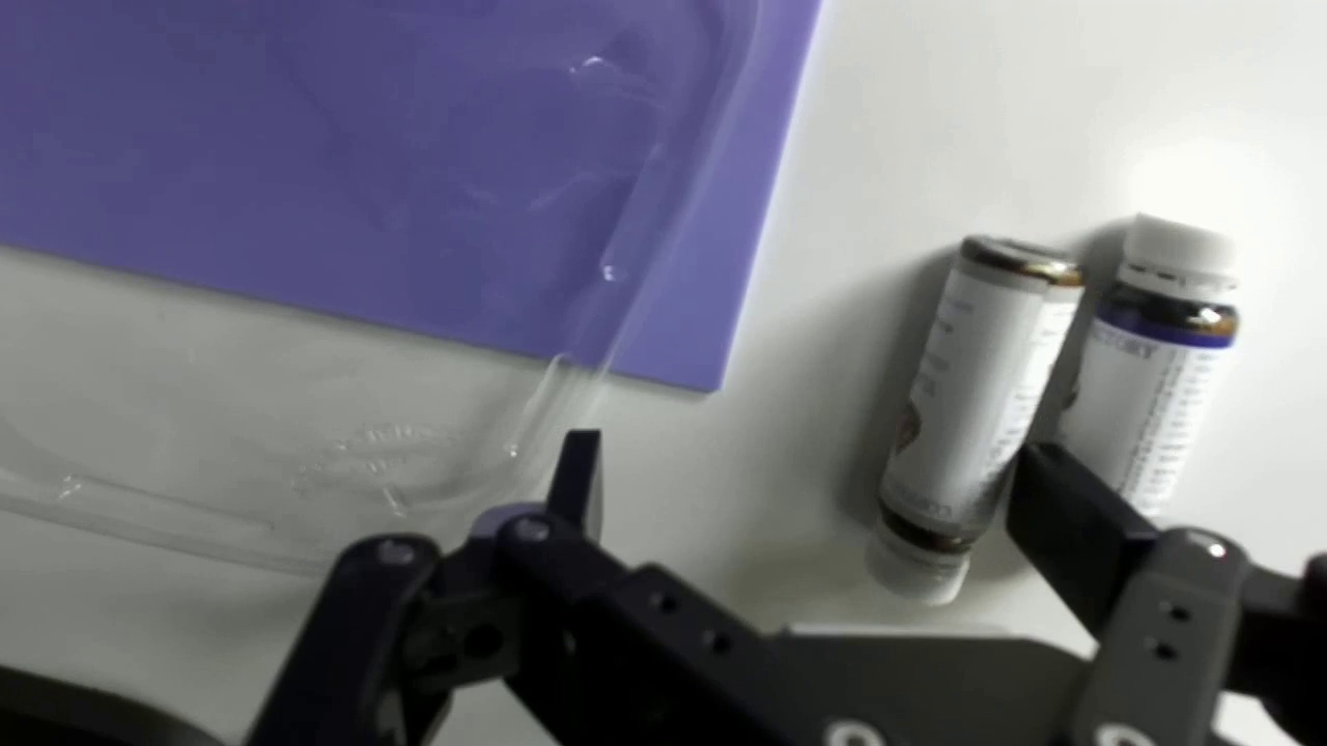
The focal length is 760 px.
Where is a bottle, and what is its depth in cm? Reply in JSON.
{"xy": [968, 405], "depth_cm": 14.8}
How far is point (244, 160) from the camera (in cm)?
15.8
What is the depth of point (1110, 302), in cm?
14.1
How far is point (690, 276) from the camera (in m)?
0.16
